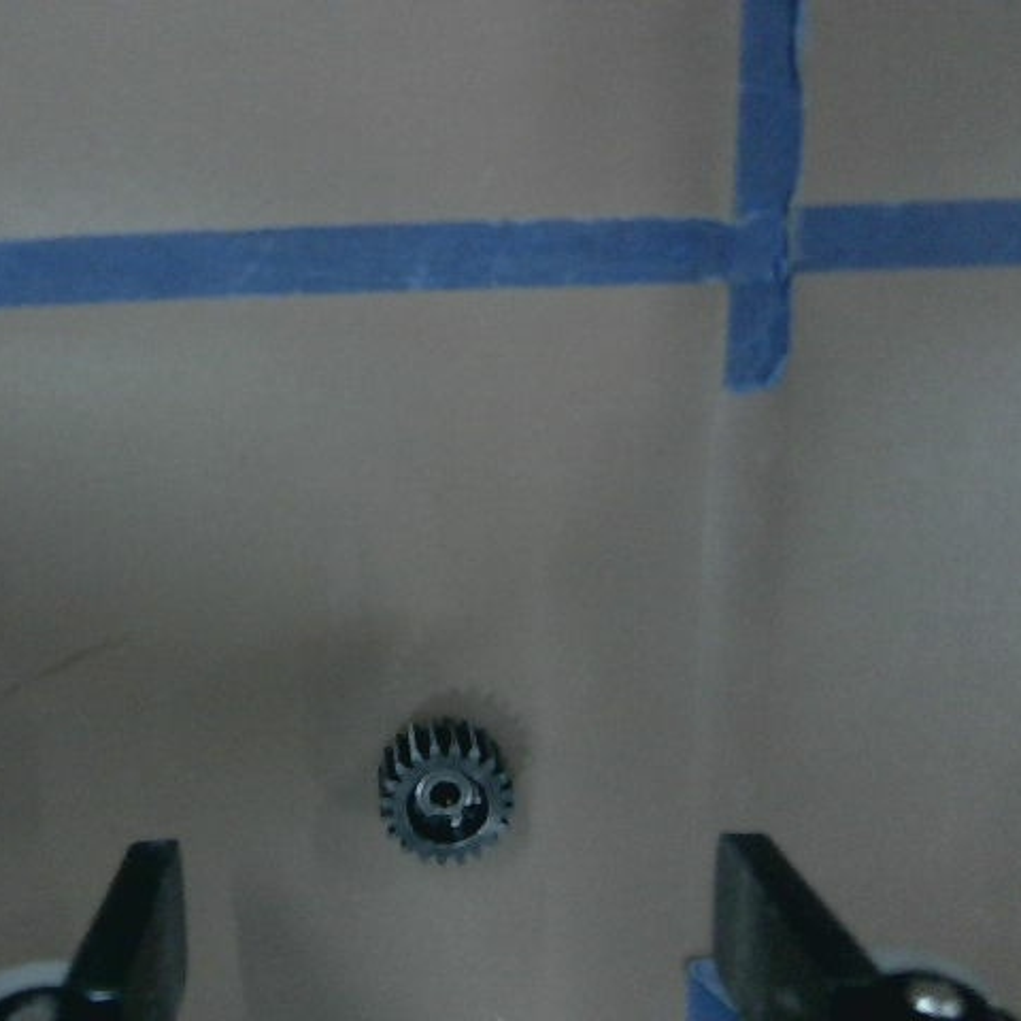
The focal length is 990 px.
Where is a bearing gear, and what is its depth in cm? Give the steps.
Position in the image: (443, 777)
Edges: (445, 720), (445, 862)
Span in pixels = 862 - 720 = 142 px
Physical span ≈ 2.4 cm
Distance from the camera = focal length * physical span / span in pixels = 990 * 2.4 / 142 = 16.7 cm
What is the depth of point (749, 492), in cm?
15.8
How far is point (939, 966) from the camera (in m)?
0.179
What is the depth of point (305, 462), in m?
0.156
